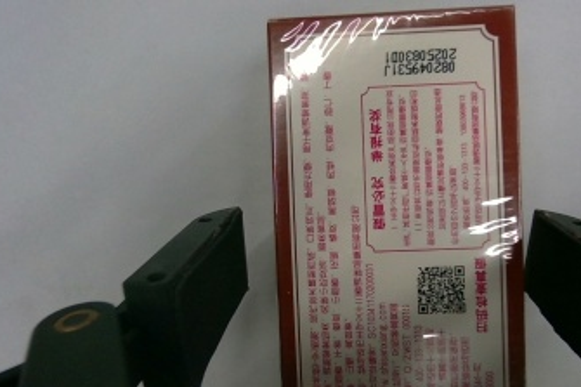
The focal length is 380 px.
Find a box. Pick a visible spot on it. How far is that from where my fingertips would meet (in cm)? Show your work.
Where the fingertips would meet: pixel (380, 233), depth ≈ 11.4 cm
Box: pixel (398, 228), depth ≈ 8.8 cm
Forward = object depth − fingertip depth = 8.8 − 11.4 = -2.6 cm
Right of the fingertips ≈ 0.2 cm
Down from the fingertips ≈ -0.3 cm
Distance = √(forward² + right² + down²) = √((-2.6)² + 0.2² + (-0.3)²) = 2.6 cm
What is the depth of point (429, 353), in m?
0.089
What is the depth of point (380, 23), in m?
0.088
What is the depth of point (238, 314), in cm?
11.8
